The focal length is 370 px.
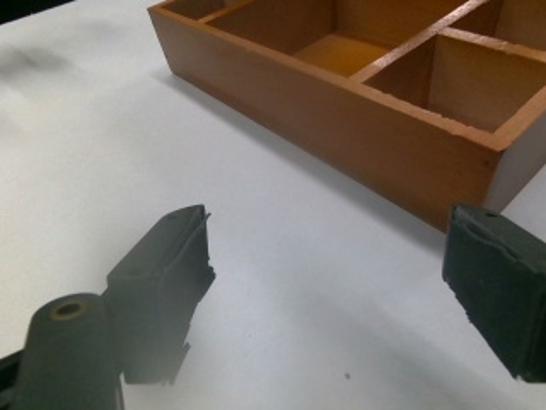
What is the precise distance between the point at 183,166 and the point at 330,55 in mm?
141

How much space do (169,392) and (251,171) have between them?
11.3cm

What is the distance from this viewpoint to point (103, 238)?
0.624ft

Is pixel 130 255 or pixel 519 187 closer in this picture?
pixel 130 255

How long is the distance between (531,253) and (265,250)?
111 mm

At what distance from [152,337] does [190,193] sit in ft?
0.454

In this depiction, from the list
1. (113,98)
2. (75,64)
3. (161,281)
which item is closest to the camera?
(161,281)

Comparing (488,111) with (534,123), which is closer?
(534,123)

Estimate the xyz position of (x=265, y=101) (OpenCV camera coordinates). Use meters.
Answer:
(-0.004, -0.058, 0.210)

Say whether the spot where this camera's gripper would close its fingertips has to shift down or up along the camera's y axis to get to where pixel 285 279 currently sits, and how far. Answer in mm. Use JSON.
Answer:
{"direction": "down", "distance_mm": 22}

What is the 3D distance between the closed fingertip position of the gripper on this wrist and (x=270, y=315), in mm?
50

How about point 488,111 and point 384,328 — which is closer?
point 384,328

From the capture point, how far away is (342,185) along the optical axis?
183mm

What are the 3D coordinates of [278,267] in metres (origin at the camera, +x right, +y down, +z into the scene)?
(0.003, 0.026, 0.158)

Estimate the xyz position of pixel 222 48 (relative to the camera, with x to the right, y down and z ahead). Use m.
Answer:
(-0.029, -0.090, 0.214)

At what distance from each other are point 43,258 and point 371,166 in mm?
166

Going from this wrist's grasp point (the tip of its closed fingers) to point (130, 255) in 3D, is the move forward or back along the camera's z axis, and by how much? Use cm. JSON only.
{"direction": "back", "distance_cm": 3.8}

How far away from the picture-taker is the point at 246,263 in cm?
16.2

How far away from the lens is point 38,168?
0.245 m

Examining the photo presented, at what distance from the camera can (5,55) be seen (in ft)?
1.328

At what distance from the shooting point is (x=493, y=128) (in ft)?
0.567

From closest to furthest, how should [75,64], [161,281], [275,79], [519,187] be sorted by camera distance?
[161,281]
[519,187]
[275,79]
[75,64]

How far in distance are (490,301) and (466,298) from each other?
0.010 metres

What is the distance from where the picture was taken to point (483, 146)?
114 mm

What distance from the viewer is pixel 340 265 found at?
15.3cm

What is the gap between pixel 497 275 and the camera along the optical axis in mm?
75

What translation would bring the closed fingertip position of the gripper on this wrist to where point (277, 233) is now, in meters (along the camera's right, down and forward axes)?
(-0.013, 0.004, 0.059)
